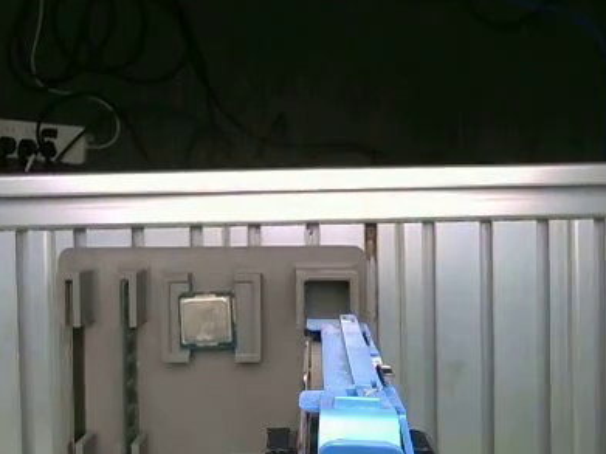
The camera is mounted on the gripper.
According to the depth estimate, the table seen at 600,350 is 420 millimetres from the camera.
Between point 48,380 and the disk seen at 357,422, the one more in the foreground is the disk seen at 357,422.
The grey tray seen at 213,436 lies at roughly 416 millimetres from the camera.
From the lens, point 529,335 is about 421 millimetres away.
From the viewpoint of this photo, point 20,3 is 1261 millimetres away.
